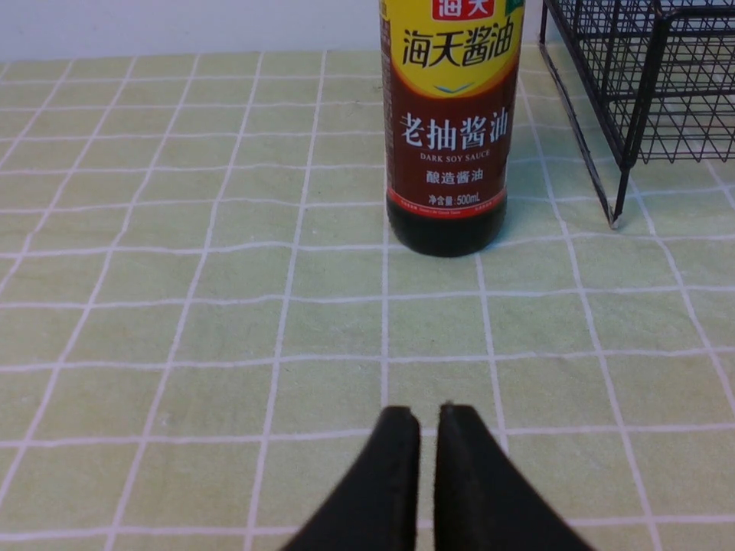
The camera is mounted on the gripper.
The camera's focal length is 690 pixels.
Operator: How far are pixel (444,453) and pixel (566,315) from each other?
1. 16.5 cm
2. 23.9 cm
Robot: 2
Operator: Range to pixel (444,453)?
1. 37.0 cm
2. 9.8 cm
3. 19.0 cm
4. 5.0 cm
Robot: 2
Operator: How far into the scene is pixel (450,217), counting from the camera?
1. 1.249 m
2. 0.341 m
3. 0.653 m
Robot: 2
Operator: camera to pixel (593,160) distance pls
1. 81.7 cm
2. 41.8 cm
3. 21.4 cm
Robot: 2
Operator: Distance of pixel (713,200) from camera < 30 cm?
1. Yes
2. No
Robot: 2
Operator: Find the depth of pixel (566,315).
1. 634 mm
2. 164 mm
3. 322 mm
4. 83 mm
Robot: 3
